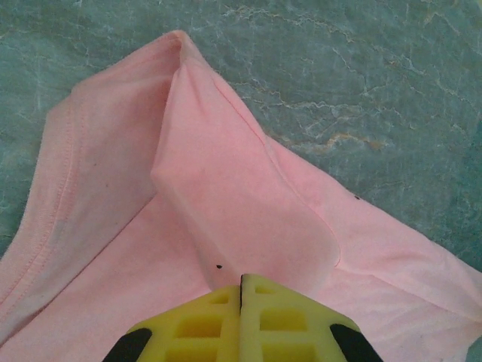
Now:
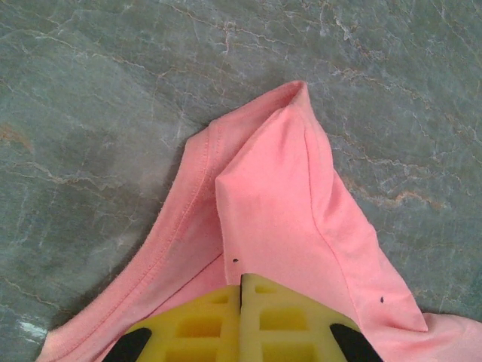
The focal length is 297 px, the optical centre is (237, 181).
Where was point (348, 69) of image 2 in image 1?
[243, 7]
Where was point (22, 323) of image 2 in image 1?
out of view
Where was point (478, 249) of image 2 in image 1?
[430, 183]
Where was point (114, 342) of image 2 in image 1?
[9, 338]
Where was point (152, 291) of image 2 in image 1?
[45, 279]
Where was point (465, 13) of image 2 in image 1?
out of view
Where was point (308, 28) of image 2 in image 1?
out of view
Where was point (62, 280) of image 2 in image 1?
out of view
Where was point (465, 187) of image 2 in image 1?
[406, 121]
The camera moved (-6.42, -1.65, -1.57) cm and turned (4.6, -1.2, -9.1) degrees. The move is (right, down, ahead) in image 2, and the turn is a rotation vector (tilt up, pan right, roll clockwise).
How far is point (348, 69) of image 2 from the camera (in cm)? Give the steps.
In image 1: (243, 7)
Lens distortion: small
With the camera's turn undone = (243, 7) rotated by (-4.6, 1.2, 9.1) degrees = (273, 41)
Disparity in x = 273 - 348 = -75 px
Pixels from centre = 273 - 237 = 36 px
Depth = (focal length * move right - pixels from centre * move ahead) / disparity = (297 * (-6.42) - 36 * (-1.57)) / (-75) = (-1906.74 - (-56.52)) / (-75) = -1850.22 / (-75) = 24.7 cm
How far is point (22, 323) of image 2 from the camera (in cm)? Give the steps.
In image 1: out of view, so can't triangulate
Depth ≈ 16.0 cm
